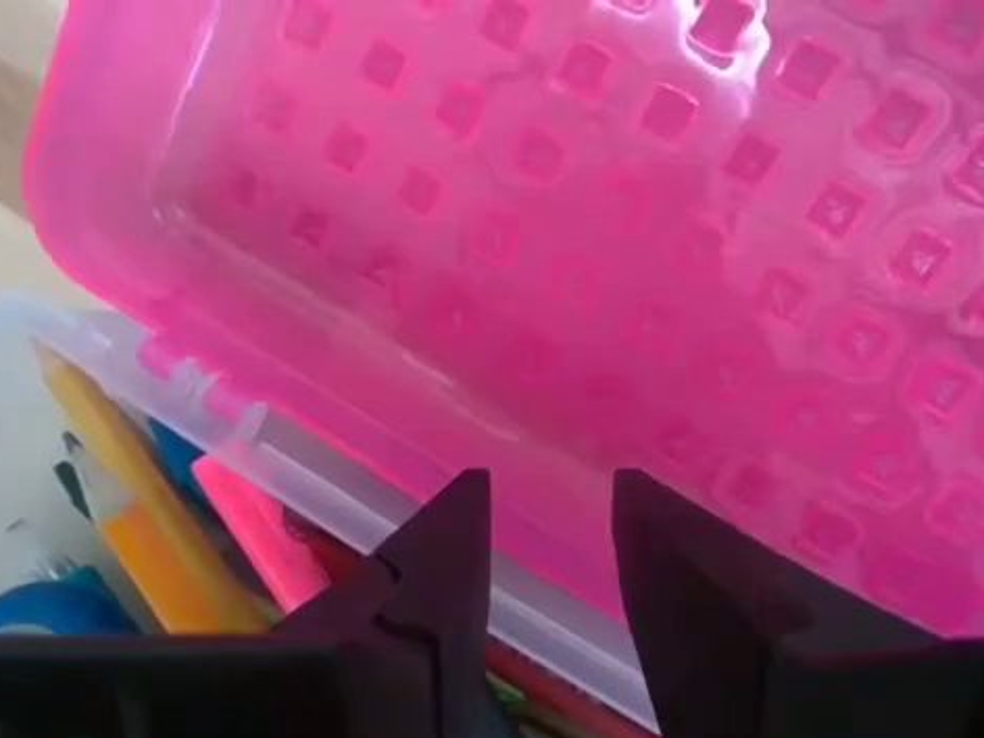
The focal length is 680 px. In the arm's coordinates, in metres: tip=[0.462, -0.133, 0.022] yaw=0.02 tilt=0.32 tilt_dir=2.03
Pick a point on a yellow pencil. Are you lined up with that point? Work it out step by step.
Yellow pencil: at (201, 601)
Where the gripper would land: (557, 460)
Error right in the picture ≈ -0.062 m
Error up in the picture ≈ -0.022 m
Picture right, in the arm's axes = (cos(yaw), sin(yaw)) = (cos(0.02), sin(0.02)) = (1.000, 0.020)
Picture up, in the arm's axes = (-sin(yaw), cos(yaw)) = (-0.020, 1.000)
Move = error right × picture right + error up × picture up = -0.062 × (1.000, 0.020) + (-0.022) × (-0.020, 1.000) = (-0.062, -0.023) m
New position = tip + move = (0.462, -0.133) + (-0.062, -0.023) = (0.400, -0.156) m
Length of the move = √((-0.062)² + (-0.023)²) = 0.066 m
Lined up (within 0.02 m)? 0.066 ≥ 0.02, so no
